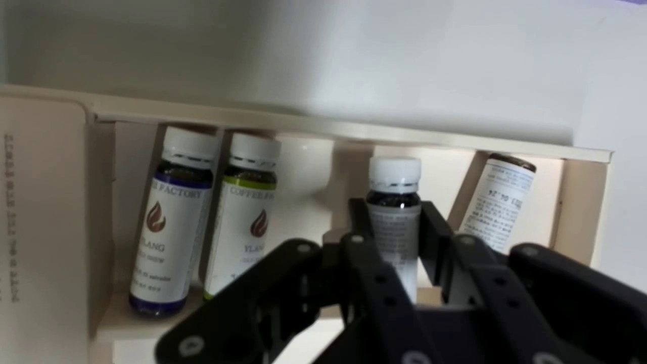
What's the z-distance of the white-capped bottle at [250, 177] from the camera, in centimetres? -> 15.3 cm
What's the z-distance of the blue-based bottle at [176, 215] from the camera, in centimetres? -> 14.8 cm
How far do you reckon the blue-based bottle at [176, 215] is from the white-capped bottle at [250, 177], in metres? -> 0.033 m
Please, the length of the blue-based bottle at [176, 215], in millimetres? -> 78 mm
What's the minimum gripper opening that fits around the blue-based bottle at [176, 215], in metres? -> 0.024 m
